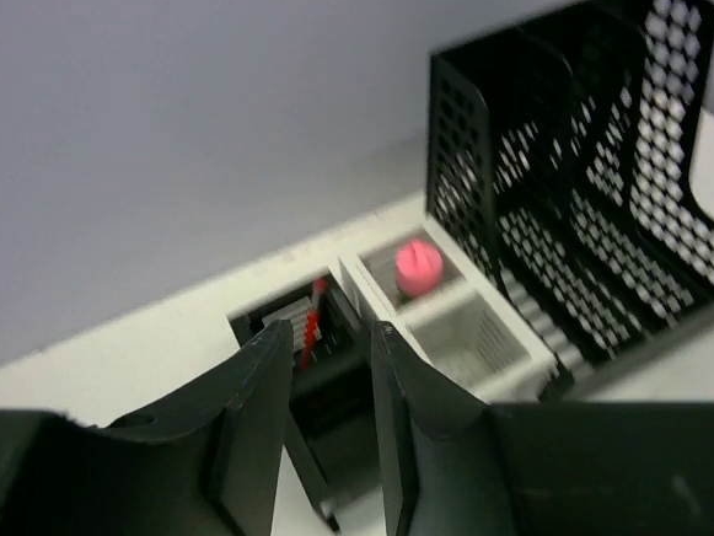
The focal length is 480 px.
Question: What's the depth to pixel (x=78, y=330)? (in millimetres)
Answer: 594 millimetres

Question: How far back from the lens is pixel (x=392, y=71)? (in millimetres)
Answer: 526 millimetres

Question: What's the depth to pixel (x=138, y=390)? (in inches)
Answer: 21.3 inches

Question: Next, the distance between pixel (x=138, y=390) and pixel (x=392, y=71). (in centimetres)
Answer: 45.7 centimetres

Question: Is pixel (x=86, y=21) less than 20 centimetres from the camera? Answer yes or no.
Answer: no

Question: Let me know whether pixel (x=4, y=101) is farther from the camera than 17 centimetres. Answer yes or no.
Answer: yes

